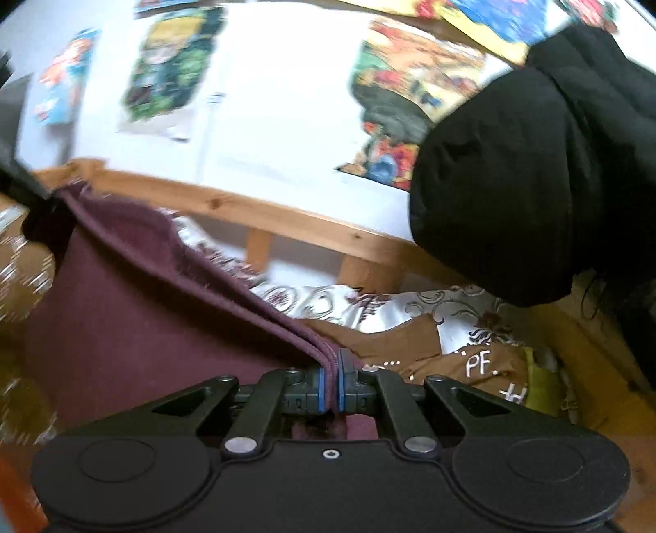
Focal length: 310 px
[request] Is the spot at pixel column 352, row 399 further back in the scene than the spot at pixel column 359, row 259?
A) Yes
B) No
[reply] B
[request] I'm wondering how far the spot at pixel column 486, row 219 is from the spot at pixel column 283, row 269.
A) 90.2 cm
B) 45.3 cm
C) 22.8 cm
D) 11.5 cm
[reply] B
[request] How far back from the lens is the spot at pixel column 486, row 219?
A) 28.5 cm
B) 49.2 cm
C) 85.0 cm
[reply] A
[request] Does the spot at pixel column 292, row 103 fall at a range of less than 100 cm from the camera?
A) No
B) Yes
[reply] B
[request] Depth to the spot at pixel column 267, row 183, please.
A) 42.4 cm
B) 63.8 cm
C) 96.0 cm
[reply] B
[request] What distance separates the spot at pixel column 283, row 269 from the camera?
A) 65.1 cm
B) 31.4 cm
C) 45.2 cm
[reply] A
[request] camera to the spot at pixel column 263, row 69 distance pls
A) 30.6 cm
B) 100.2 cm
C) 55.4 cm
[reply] C
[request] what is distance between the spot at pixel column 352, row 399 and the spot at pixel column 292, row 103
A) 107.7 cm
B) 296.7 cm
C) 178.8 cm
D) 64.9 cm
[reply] D
